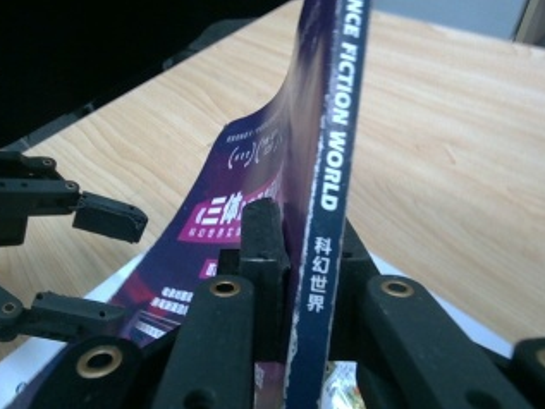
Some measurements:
[request] How far does pixel x=508, y=181 lie from the point of view of this shot, in mm? Number only.
[reply] 262
[request] In this picture, how far from the camera is pixel x=353, y=19, in mm? Number only.
[reply] 61
[request] Which is nearer in depth, pixel x=358, y=71 or pixel x=387, y=95?
[reply] pixel x=358, y=71
[request] Distance of pixel x=2, y=119 from camera < 600 mm? Return a boolean.
[reply] false
[request] Which of pixel x=9, y=43 and pixel x=363, y=110 is at the greater distance from the camera?
[reply] pixel x=9, y=43
[request] What is the direct line distance between pixel x=2, y=119 and pixel x=9, y=43, in mm? Number only.
[reply] 238
